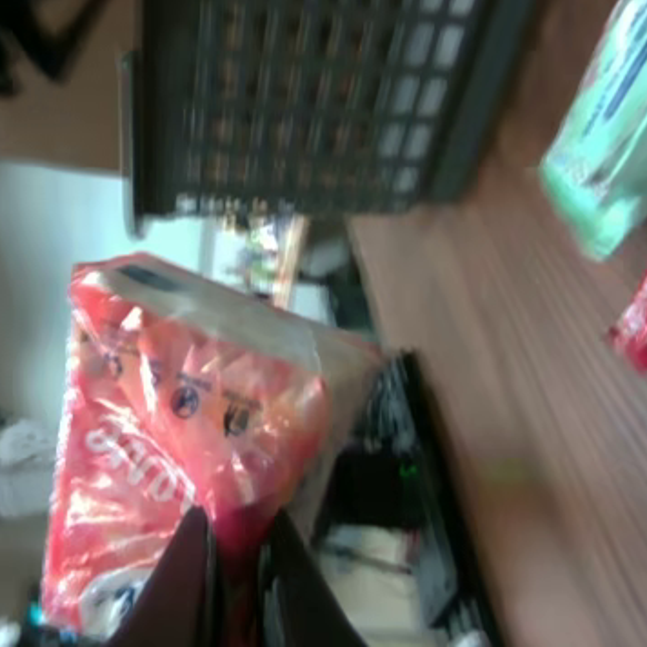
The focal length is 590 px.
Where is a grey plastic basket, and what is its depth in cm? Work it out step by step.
Location: (315, 95)
Edges: (133, 105), (495, 105)
Span in the image = 495 - 133 = 362 px
Physical span ≈ 27.6 cm
Depth = focal length · physical span / span in the image = 590 · 27.6 / 362 = 45.0 cm
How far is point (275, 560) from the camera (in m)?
0.076
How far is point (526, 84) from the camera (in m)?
0.412
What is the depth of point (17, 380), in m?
3.391
